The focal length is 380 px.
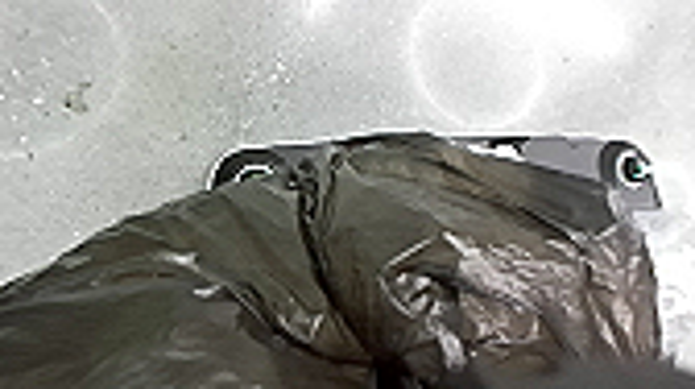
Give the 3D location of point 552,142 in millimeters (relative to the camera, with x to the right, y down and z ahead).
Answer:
(314, -80, 575)

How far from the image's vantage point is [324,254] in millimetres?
128

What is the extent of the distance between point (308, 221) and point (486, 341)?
7.3 cm

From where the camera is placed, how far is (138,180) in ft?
2.29

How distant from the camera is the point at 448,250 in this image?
0.12 m

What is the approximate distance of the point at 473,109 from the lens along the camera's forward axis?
94.4cm

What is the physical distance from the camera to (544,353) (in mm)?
118

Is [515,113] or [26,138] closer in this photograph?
[26,138]

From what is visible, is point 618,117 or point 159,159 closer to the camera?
point 159,159

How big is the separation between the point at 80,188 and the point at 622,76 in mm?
1274

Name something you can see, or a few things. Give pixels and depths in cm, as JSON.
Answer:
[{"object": "trash bag", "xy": [415, 258], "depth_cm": 11.7}]

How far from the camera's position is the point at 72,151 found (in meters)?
0.67

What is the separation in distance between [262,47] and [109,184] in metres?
0.39

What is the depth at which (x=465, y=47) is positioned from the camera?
0.89 metres

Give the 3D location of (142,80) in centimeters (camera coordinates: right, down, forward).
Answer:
(-38.2, -21.3, 70.0)

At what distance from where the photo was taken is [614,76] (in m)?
0.98

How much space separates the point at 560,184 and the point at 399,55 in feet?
2.46
